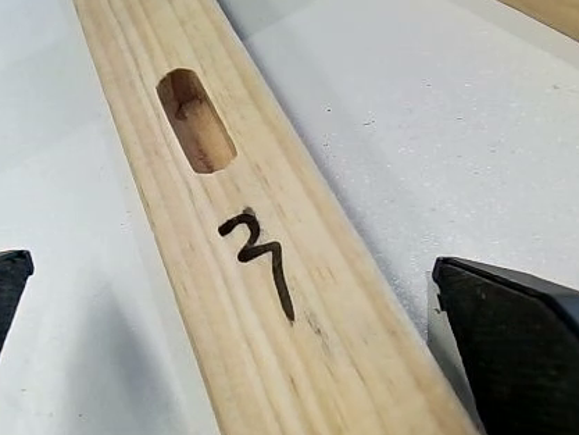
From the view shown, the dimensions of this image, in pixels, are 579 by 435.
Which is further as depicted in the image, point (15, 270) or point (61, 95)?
point (61, 95)

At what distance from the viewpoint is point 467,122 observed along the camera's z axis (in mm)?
117

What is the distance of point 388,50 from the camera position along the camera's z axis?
0.430ft

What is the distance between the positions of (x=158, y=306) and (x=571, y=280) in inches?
3.74

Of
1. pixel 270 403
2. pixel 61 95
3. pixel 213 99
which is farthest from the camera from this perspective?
pixel 61 95

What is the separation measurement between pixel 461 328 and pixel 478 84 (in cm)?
7.4

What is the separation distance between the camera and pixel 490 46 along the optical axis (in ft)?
0.43

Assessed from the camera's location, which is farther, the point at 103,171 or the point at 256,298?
the point at 103,171

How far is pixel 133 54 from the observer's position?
0.383ft

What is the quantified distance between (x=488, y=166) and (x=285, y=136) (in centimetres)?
5.2

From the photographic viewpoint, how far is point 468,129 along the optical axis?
116mm

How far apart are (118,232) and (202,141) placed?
1.42 inches

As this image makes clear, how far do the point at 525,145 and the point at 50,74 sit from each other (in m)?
0.15

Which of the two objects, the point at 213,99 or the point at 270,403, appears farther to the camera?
the point at 213,99

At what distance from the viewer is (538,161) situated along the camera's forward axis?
11.1 cm

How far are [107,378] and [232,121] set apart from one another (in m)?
0.07

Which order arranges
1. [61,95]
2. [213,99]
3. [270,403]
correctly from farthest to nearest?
[61,95], [213,99], [270,403]

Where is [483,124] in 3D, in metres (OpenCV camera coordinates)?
(0.050, -0.024, 0.116)

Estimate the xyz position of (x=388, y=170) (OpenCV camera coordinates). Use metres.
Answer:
(0.025, -0.012, 0.112)

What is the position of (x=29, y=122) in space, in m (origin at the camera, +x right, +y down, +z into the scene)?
(-0.086, -0.032, 0.133)

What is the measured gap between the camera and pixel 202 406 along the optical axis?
0.10 meters

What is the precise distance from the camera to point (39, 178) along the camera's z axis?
0.12 meters

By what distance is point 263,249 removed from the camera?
0.286 ft
